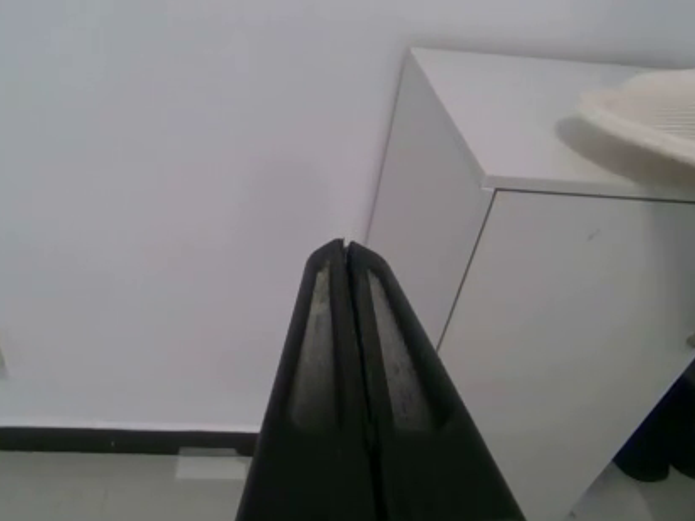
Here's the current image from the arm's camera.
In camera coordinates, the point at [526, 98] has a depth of 0.511 m.
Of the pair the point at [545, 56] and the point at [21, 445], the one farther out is the point at [21, 445].
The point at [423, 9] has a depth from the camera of 0.604 m.
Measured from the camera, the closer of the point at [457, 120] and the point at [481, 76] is the point at [457, 120].
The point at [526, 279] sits 0.437 m from the camera.
